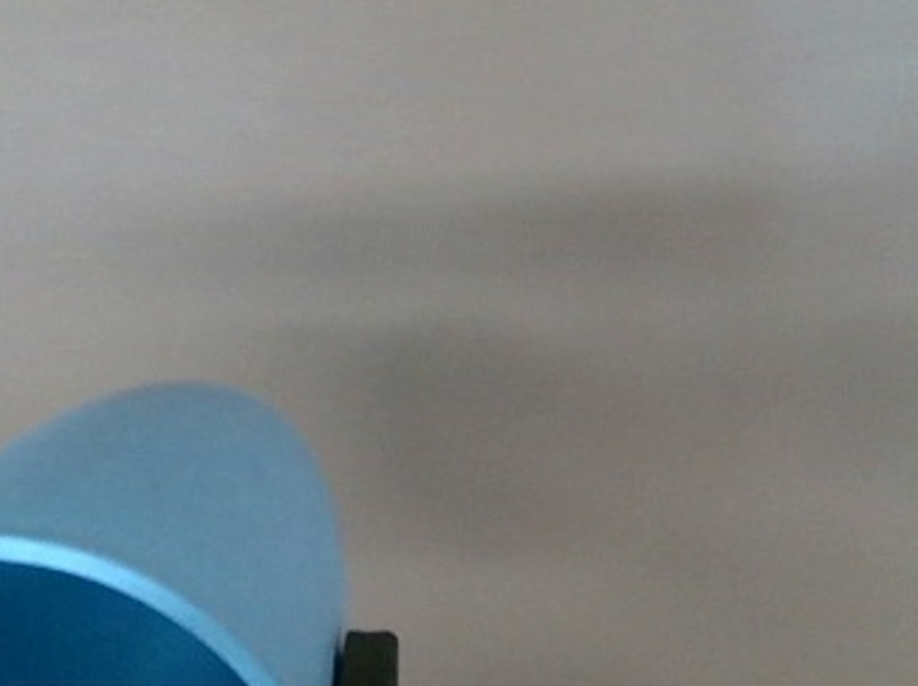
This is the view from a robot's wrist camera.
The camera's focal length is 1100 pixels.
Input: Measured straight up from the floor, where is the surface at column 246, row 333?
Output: Roughly 0.0 cm
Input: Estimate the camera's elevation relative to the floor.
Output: Roughly 37.2 cm
